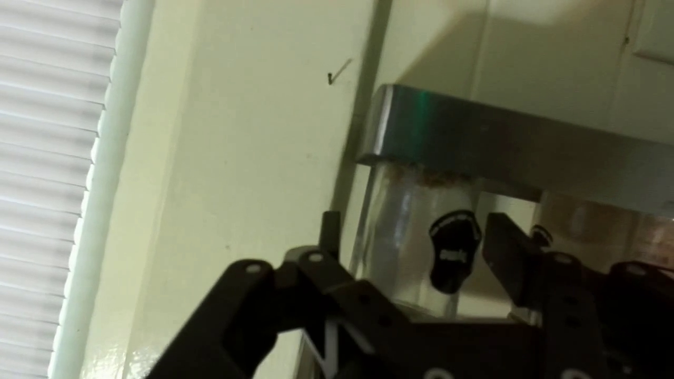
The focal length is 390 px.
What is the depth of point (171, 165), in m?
0.20
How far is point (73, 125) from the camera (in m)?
0.30
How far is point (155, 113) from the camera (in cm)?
31.9
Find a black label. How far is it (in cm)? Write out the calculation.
Position in the image: (455, 232)
Opposite edges: (454, 211), (456, 290)
Span in pixels = sqrt((456 - 454)**2 + (290 - 211)**2) = 79 px
True span ~ 3.1 cm
Depth = focal length * true span / span in pixels = 390 * 3.1 / 79 = 15.3 cm
